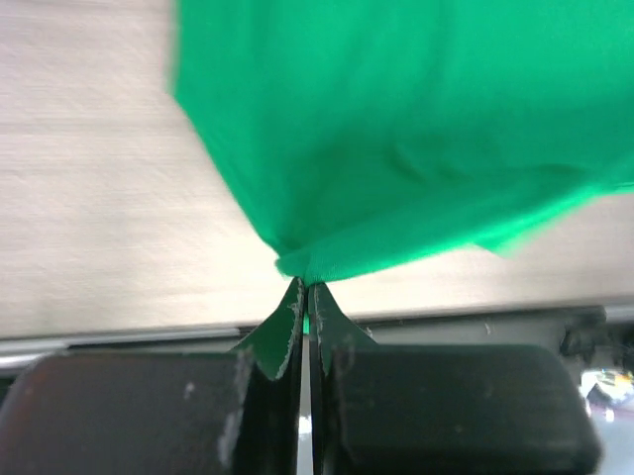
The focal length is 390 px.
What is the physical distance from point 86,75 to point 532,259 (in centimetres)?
37.4

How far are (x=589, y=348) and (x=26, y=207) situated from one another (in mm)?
531

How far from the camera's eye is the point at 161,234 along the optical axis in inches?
11.09

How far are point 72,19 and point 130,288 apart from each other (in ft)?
0.592

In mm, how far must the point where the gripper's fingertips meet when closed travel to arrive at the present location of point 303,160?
144

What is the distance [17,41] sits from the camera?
21.4 centimetres

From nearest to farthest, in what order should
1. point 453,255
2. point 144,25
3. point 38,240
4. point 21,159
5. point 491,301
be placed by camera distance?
point 144,25, point 21,159, point 38,240, point 453,255, point 491,301

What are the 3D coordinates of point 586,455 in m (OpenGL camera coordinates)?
(0.020, -0.016, -0.029)

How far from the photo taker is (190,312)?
0.317 metres

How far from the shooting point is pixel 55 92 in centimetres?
22.9

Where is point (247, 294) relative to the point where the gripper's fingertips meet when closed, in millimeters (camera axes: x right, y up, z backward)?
(-55, -27, -169)

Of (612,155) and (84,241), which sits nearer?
(84,241)

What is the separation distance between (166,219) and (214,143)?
6.6cm

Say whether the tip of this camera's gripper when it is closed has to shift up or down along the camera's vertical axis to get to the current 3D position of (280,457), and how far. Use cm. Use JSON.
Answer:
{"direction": "down", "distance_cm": 2.1}

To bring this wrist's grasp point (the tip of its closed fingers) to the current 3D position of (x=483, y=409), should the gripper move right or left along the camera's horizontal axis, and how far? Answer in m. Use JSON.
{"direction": "right", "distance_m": 0.017}

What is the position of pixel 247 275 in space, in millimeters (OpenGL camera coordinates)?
(-56, -29, -310)

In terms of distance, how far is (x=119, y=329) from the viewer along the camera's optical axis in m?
0.312

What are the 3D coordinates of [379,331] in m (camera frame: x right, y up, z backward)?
(0.057, -0.084, -0.359)

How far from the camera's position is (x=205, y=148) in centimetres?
25.9

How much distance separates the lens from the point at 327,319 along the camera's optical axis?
0.101 m

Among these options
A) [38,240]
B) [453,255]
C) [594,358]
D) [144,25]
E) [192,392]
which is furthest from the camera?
[594,358]

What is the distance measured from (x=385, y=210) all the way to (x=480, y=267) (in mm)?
118

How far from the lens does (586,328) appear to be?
40.3 cm

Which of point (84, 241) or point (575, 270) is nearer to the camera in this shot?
point (84, 241)

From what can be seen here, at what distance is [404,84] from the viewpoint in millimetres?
263

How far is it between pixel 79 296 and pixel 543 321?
424 mm

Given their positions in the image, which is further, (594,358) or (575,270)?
(594,358)
